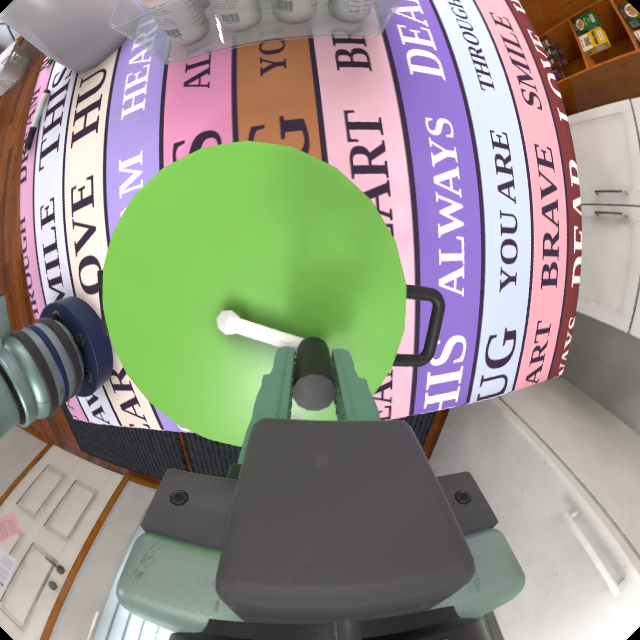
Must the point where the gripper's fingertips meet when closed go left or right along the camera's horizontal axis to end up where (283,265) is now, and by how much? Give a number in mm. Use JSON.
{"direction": "left", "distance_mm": 20}

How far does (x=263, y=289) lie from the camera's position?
179mm

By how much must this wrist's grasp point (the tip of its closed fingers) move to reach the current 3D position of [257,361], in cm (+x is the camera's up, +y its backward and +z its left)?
(-0.6, -2.8, 4.2)

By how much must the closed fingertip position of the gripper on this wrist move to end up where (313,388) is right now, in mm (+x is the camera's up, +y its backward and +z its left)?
(-8, 39, -1)

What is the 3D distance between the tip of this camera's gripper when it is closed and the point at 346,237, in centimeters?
8.3

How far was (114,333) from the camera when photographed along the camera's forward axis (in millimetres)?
184

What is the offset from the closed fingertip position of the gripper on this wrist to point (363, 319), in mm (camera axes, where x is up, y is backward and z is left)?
(25, -22, -35)

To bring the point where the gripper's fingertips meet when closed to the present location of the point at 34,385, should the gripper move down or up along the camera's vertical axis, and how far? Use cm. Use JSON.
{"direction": "down", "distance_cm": 6.0}

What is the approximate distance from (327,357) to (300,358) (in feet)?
0.051

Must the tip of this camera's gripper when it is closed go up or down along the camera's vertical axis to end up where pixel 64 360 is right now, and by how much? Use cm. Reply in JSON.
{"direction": "down", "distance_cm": 3.3}

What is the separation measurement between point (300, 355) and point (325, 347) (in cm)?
2.0

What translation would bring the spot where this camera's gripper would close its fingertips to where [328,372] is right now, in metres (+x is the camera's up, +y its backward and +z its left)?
(-0.002, 0.034, -0.009)

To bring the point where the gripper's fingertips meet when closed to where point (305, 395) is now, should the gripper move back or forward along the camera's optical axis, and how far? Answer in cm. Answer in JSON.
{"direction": "back", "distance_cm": 3.8}

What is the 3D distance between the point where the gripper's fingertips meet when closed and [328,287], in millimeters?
50

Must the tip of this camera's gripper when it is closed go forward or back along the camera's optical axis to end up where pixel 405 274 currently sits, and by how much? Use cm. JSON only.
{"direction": "forward", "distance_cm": 17.1}

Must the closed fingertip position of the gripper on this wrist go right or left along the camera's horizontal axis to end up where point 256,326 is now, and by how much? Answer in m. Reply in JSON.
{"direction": "left", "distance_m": 0.037}

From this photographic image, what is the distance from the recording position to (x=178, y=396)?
0.666 ft

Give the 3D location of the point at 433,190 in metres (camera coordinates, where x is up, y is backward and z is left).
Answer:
(0.172, -0.305, -0.151)

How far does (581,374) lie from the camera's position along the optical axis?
99.8 centimetres

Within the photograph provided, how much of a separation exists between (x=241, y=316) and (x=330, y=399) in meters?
0.086
